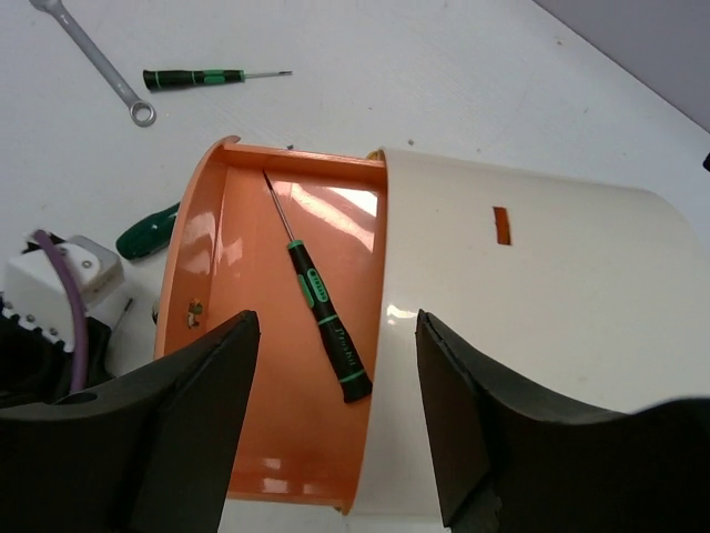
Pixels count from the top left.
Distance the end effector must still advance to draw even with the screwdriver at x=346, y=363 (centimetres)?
4
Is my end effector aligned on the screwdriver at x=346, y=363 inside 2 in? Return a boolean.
False
